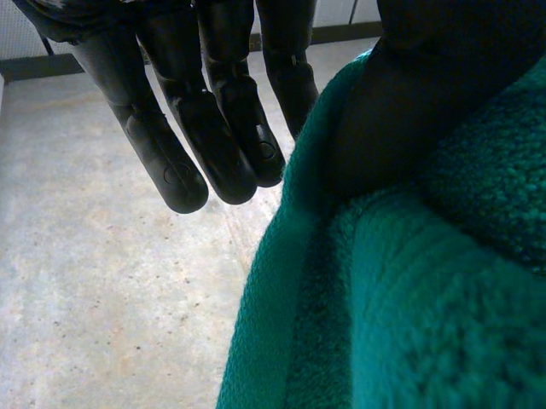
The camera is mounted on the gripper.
Please report the distance between the lens and point [245, 146].
A: 9.0 centimetres B: 15.3 centimetres C: 26.1 centimetres D: 44.5 centimetres
Answer:
B
How far is point [4, 206] from where the picture was taken?
A: 88.4 centimetres B: 8.6 centimetres C: 18.6 centimetres D: 40.6 centimetres
Answer:
A
point [155, 221] or point [127, 371] nearer to camera
A: point [127, 371] B: point [155, 221]
Answer:
A
Which one is less deep in the scene, point [96, 308] or point [124, 226]?
A: point [96, 308] B: point [124, 226]
Answer:
A
Range to point [45, 49]?
A: 422.4 centimetres B: 120.7 centimetres C: 278.2 centimetres D: 183.3 centimetres
Answer:
B
Estimate how far point [127, 371] lies from point [4, 206] in the physical scene.
A: 119.5 centimetres B: 58.2 centimetres
Answer:
B
